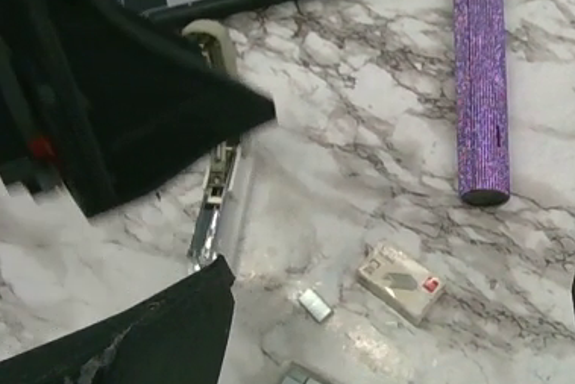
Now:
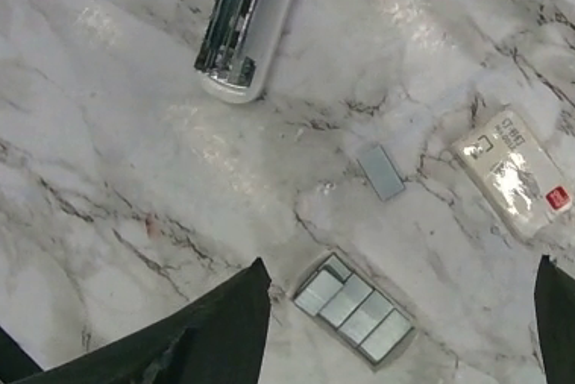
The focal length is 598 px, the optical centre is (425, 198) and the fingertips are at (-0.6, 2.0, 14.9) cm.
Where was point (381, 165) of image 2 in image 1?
[314, 300]
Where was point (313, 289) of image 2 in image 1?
out of view
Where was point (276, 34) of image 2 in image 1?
[235, 239]
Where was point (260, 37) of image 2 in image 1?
[224, 240]
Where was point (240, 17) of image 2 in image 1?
[211, 229]
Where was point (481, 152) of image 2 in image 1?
[373, 269]
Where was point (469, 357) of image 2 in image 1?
out of view
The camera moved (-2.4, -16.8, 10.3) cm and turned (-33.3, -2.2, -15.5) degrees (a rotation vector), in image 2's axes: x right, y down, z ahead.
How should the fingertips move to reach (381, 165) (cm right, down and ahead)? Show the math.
Match in image 1: (314, 300)
Lens distortion: small
Without the rotation = (314, 300) rotated by (33.3, 2.2, 15.5) degrees = (355, -93)
Shift in y = -93 - 165 = -258 px
Pixels from centre = -93 - 198 = -291 px
Depth = (focal length * move down - pixels from centre * move ahead) / shift = (598 * (-16.8) - (-291) * 10.3) / (-258) = (-10046.4 - (-2997.3)) / (-258) = -7049.1 / (-258) = 27.3 cm
Right of the camera = (x - centre x) * depth / focal length = (381 - 425) * 27.3 / 598 = -2.0 cm
Down from the camera = (y - centre y) * depth / focal length = (165 - 198) * 27.3 / 598 = -1.5 cm
Offset = (right, down, depth) - fingertips = (-2.0, -1.5, 27.3) - (-0.6, 2.0, 14.9) = (-1.4, -3.5, 12.4) cm
Between the fingers? no
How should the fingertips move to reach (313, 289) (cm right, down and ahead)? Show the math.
Match in image 1: out of view, so can't triangulate
Depth by eye ~ 27.4 cm
Right of the camera = (x - centre x) * depth / focal length = (313 - 425) * 27.4 / 598 = -5.1 cm
Down from the camera = (y - centre y) * depth / focal length = (289 - 198) * 27.4 / 598 = 4.2 cm
Offset = (right, down, depth) - fingertips = (-5.1, 4.2, 27.4) - (-0.6, 2.0, 14.9) = (-4.5, 2.2, 12.5) cm
Between the fingers? no
